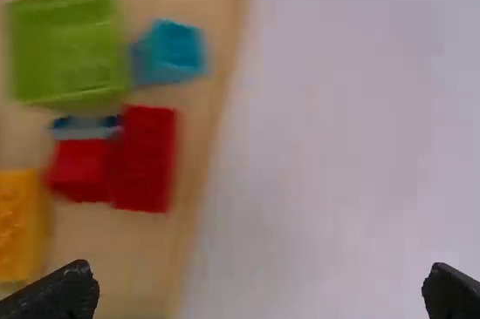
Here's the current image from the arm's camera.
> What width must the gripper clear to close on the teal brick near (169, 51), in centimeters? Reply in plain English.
To fit around the teal brick near (169, 51), the fingers should spread 5.0cm.
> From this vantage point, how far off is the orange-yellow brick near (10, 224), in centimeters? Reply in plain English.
The orange-yellow brick near (10, 224) lies at roughly 20.4cm from the camera.
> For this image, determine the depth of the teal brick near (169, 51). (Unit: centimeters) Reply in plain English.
The depth of the teal brick near (169, 51) is 21.4cm.
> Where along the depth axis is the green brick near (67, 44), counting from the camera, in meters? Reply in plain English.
The green brick near (67, 44) is at a depth of 0.217m.
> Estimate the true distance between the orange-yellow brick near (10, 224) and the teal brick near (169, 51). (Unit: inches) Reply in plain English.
A string stretched from the orange-yellow brick near (10, 224) to the teal brick near (169, 51) would measure 5.6in.
